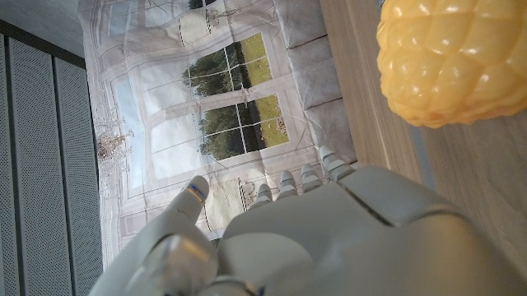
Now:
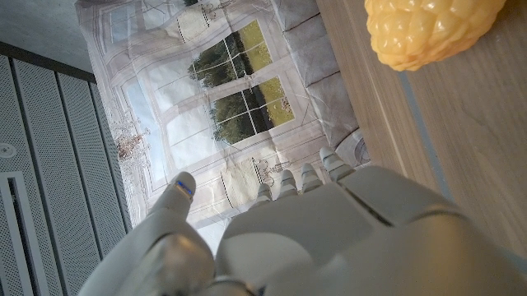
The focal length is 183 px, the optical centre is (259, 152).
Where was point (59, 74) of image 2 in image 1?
[57, 59]
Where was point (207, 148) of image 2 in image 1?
[191, 161]
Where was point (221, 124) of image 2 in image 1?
[209, 137]
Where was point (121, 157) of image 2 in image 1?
[101, 156]
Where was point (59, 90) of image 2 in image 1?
[54, 76]
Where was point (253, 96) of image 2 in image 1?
[247, 112]
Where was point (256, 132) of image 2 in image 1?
[246, 151]
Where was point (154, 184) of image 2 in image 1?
[130, 191]
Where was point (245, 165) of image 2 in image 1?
[230, 185]
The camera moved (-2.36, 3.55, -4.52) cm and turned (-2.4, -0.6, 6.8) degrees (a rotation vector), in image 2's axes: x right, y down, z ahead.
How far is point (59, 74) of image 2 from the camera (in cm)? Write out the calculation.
In image 1: (57, 59)
Lens distortion: small, but non-square pixels can throw off triangulation
Estimated depth ≈ 125.2 cm
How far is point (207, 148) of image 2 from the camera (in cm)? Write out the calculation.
In image 1: (191, 161)
Lens distortion: small
Without the rotation = (191, 161) rotated by (2.4, 0.6, -6.8) degrees = (194, 161)
Parallax in x = 194 - 207 = -13 px
Pixels from centre = 194 - 259 = -65 px
Depth = (focal length · move right - pixels from centre · move ahead) / parallax = (183 · (-2.36) - (-65) · (-4.52)) / (-13) = (-431.88 - 293.8) / (-13) = -725.68 / (-13) = 55.8 cm
